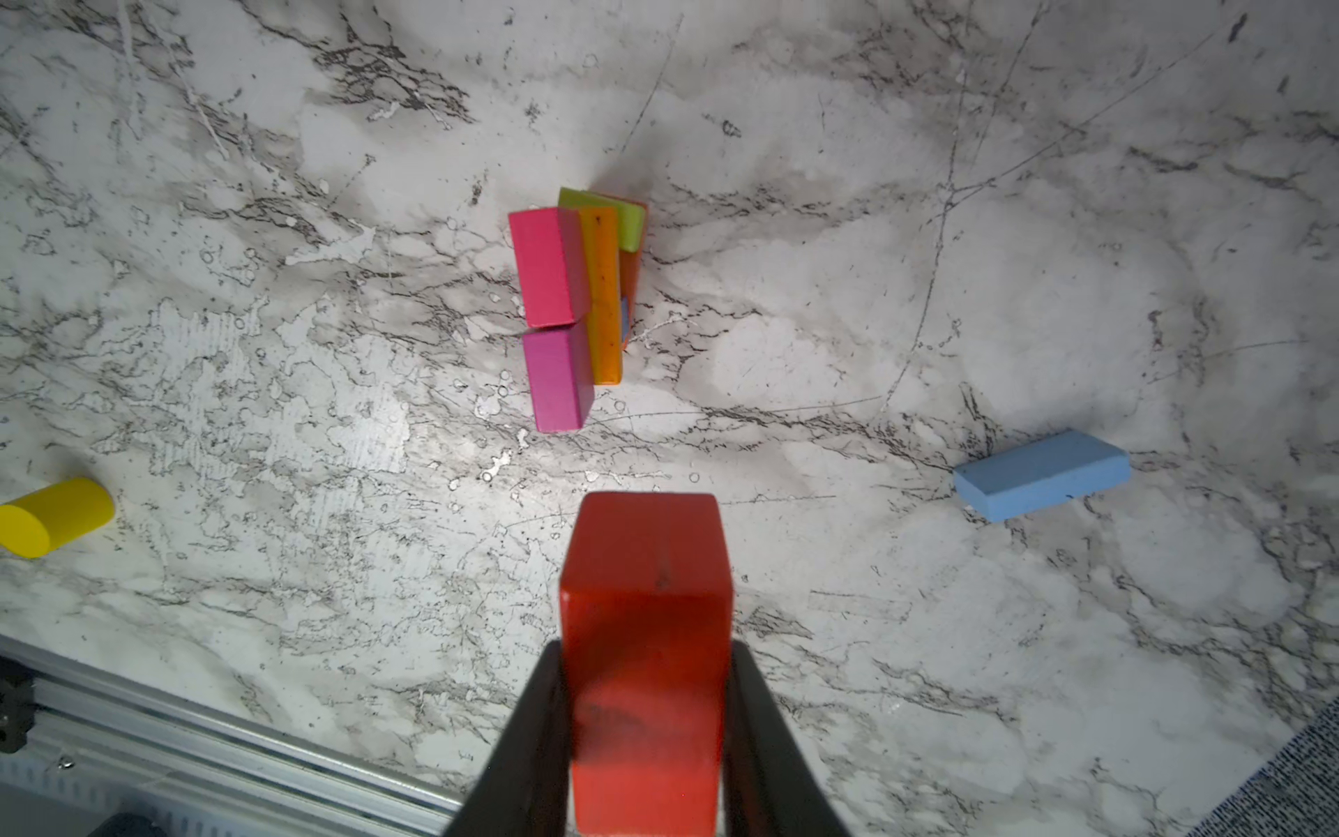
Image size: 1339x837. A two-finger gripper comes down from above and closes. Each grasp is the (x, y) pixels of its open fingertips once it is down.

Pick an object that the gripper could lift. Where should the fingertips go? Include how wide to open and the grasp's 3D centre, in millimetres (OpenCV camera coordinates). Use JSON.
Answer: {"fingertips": [[516, 310], [633, 308]], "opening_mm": 42, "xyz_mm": [-27, -31, 166]}

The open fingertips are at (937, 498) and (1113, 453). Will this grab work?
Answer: Yes

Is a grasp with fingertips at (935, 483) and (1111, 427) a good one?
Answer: Yes

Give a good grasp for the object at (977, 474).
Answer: [[964, 423], [1062, 511]]

